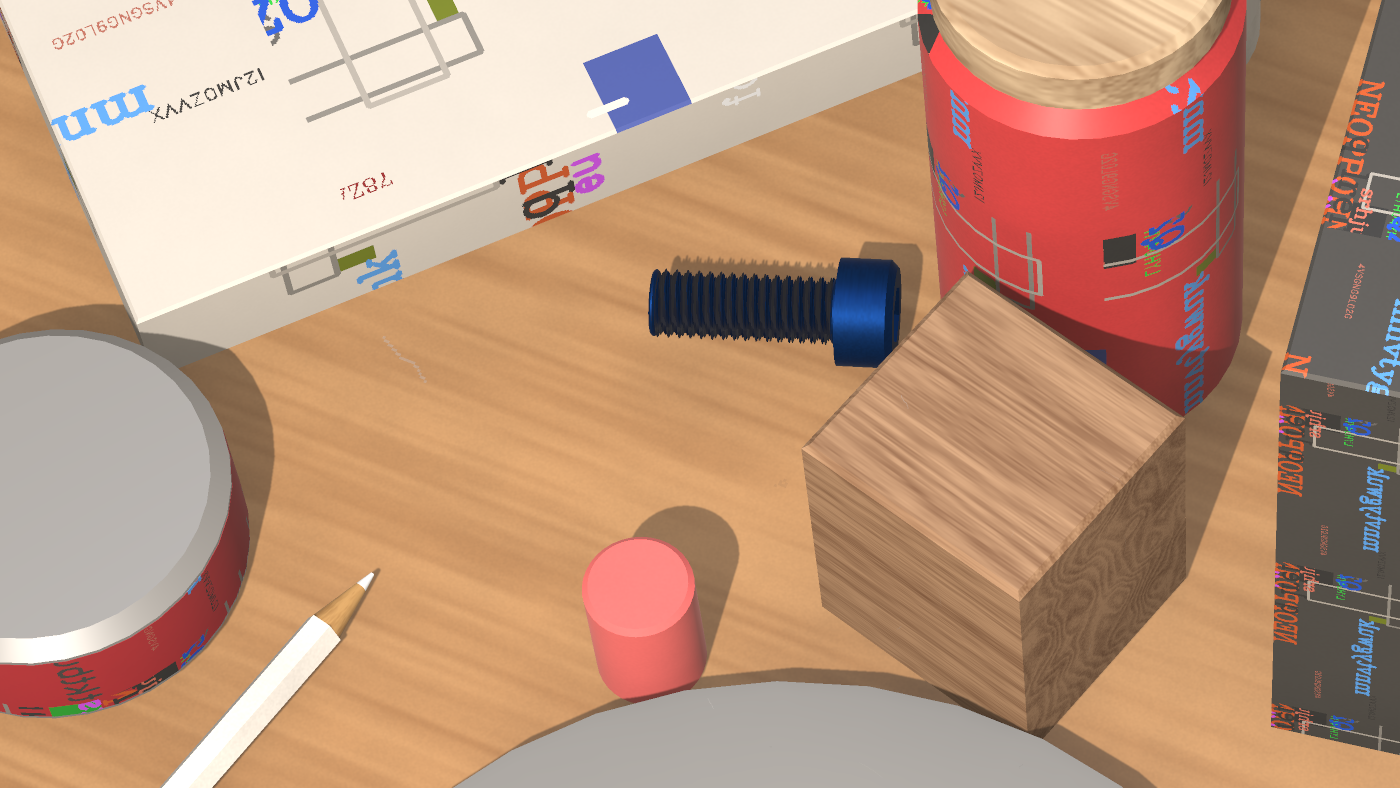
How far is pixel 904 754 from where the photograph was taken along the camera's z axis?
3.757 feet

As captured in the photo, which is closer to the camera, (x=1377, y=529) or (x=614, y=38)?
(x=1377, y=529)

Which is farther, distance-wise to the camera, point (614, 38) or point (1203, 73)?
point (614, 38)

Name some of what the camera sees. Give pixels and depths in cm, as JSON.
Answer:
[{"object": "block", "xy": [998, 509], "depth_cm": 110.3}, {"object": "cylinder", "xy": [644, 619], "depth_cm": 114.1}]

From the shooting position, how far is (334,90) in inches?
48.36

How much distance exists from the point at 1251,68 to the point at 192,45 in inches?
9.81

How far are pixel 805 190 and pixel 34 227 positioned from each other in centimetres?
18.3

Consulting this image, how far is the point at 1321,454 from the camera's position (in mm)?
1044

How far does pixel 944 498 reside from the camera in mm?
1105

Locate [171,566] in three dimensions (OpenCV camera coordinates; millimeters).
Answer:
(-116, 38, 1158)

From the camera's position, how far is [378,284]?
122.8 centimetres

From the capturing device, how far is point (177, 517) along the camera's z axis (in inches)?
45.83

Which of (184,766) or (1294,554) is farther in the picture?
(184,766)

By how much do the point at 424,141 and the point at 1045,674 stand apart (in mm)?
201

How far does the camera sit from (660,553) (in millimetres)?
1149

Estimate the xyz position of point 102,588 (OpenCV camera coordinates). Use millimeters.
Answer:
(-131, 43, 1157)

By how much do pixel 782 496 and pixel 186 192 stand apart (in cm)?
15.6

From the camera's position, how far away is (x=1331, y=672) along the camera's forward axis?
112.4cm
